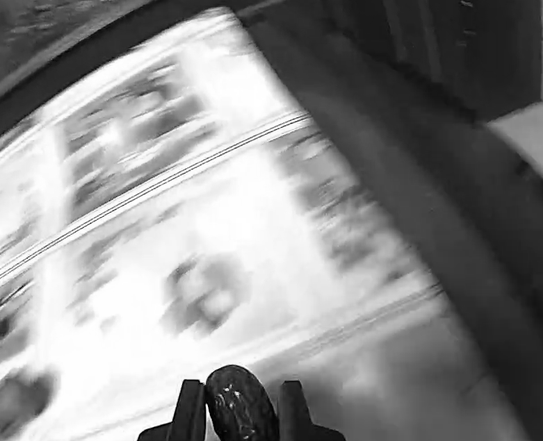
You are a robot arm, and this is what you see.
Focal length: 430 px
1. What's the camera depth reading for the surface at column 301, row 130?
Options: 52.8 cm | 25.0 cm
25.0 cm
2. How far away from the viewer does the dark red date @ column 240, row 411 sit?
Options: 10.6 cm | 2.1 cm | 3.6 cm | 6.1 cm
10.6 cm
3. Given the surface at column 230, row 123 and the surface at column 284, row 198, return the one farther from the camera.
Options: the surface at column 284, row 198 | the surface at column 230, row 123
the surface at column 230, row 123
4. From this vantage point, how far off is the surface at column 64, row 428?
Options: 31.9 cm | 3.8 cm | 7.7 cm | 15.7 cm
15.7 cm
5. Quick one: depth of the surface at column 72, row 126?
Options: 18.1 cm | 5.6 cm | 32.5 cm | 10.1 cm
32.5 cm
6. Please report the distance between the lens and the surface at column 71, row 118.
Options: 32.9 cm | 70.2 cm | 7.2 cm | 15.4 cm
32.9 cm
